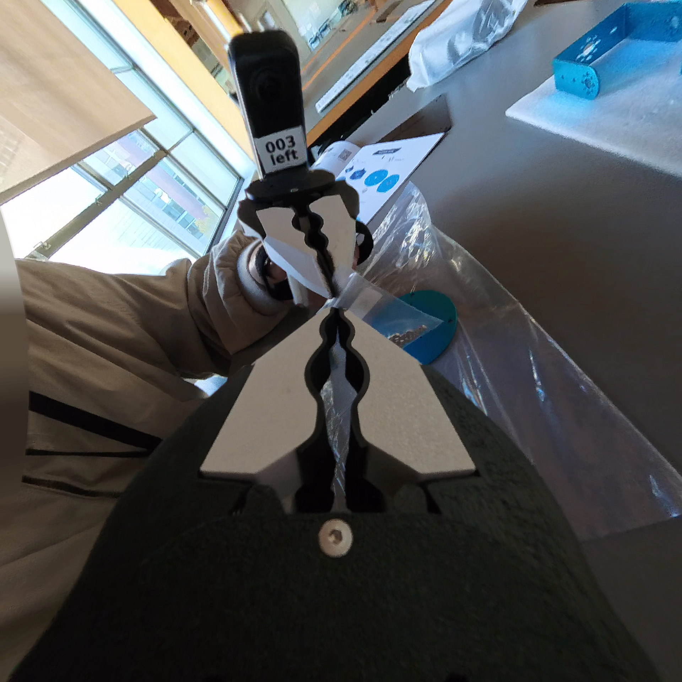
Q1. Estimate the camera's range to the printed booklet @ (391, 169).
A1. I'd say 41.3 centimetres.

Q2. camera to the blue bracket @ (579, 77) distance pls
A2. It's 24.1 centimetres away.

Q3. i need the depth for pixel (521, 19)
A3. It's roughly 41.4 centimetres from the lens.

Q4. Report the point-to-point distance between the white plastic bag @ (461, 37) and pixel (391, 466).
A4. My estimate is 62.0 centimetres.

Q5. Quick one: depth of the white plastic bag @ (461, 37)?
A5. Roughly 42.4 centimetres.

